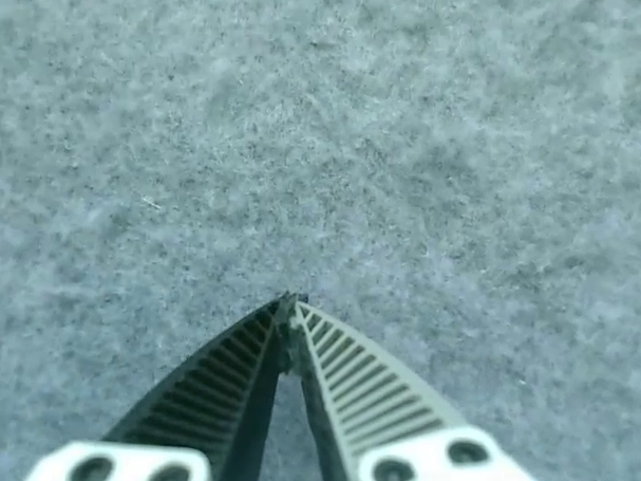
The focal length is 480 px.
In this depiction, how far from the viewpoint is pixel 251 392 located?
0.323ft

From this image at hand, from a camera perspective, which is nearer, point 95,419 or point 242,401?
point 242,401

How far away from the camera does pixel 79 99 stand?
14.5cm

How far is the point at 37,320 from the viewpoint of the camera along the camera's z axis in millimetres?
138

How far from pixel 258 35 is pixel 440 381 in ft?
0.38

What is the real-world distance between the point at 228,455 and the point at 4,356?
0.10 m

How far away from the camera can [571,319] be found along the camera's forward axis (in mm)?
134

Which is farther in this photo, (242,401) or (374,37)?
(374,37)

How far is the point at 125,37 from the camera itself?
147 mm

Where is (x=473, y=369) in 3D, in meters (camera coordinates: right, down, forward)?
(0.043, 0.036, 0.134)

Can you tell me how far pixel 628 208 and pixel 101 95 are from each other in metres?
0.16

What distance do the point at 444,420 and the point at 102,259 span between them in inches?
4.15

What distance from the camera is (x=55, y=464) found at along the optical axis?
0.233 feet

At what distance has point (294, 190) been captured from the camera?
5.52 inches

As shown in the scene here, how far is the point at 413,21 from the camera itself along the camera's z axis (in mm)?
144

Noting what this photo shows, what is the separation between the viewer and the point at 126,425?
84 mm

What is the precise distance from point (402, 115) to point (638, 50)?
0.07m

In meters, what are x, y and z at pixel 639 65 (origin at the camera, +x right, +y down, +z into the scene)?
(0.094, -0.052, 0.141)

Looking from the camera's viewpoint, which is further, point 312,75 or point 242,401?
point 312,75

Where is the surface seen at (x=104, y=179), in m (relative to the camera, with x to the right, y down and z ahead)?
(-0.065, -0.018, 0.142)

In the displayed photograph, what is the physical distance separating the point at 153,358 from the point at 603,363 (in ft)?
0.41
